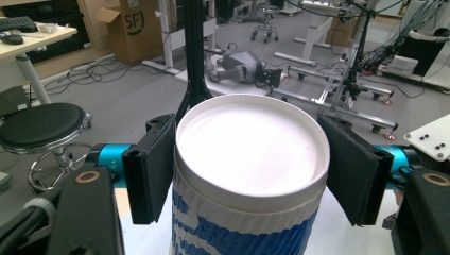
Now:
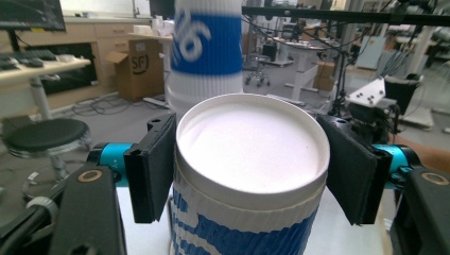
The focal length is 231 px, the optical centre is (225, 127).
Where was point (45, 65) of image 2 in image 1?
[25, 40]
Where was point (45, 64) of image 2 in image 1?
[25, 38]
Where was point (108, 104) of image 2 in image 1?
[105, 70]
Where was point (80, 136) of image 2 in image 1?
[78, 125]
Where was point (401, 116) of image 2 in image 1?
[421, 77]
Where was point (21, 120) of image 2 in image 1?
[14, 92]
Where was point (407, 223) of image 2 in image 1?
on the gripper
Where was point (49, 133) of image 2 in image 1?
[43, 124]
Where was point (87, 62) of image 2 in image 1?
[73, 31]
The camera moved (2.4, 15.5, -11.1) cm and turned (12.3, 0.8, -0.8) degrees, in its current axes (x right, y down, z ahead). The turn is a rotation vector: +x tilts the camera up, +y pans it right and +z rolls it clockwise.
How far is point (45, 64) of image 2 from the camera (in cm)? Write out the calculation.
Match in image 1: (25, 38)
Lens distortion: small
Corrected for the turn = (25, 38) rotated by (-12.3, -0.8, 0.8) degrees = (32, 88)
Shift in y = 88 - 64 = 24 px
Pixels from centre = 88 - 127 = -39 px
Depth = (focal length × move down - pixels from centre × move ahead) / shift = (231 × 15.5 - (-39) × (-11.1)) / 24 = (3580.5 - 432.9) / 24 = 3147.6 / 24 = 131.2 cm
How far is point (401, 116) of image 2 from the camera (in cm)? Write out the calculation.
Match in image 1: (421, 77)
Lens distortion: small
Corrected for the turn = (421, 77) rotated by (-12.3, -0.8, 0.8) degrees = (412, 130)
Shift in y = 130 - 116 = 14 px
Pixels from centre = 130 - 127 = 3 px
Depth = (focal length × move down - pixels from centre × move ahead) / shift = (231 × 15.5 - 3 × (-11.1)) / 14 = (3580.5 - (-33.3)) / 14 = 3613.8 / 14 = 258.1 cm
